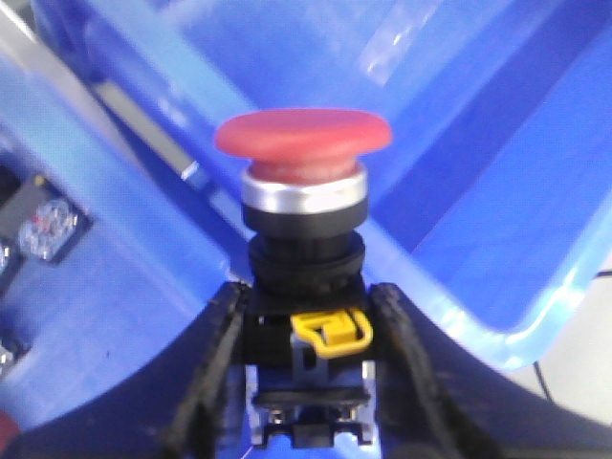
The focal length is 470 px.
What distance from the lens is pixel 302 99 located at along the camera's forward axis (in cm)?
36.8

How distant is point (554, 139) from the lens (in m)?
0.332

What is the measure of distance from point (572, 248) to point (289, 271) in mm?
152

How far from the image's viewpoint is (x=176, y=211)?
165mm

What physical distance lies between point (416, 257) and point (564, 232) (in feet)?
0.466

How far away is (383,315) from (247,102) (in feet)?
0.360

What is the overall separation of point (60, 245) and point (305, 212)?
0.222m

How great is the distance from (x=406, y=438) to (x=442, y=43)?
1.273 ft

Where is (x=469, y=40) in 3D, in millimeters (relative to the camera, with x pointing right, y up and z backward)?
(144, 149, -419)

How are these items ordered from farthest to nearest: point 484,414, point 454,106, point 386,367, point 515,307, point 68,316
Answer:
point 454,106, point 68,316, point 515,307, point 386,367, point 484,414

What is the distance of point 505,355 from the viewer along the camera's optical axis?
18.4cm

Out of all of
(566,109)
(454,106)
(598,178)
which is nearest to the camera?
(598,178)

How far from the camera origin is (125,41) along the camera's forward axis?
0.179 meters

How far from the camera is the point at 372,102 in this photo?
0.384m

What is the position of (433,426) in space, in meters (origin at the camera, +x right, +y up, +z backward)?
(0.019, -0.033, -0.073)

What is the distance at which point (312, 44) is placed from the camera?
1.245ft

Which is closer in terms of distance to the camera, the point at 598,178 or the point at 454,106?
the point at 598,178

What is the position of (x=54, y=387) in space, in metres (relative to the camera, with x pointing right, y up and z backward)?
(-0.150, -0.106, -0.284)

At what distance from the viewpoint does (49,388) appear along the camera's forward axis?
28.3cm

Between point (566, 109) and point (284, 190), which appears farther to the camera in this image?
point (566, 109)

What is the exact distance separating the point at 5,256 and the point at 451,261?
263mm

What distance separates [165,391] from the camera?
0.234 ft

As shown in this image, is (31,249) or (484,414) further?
(31,249)
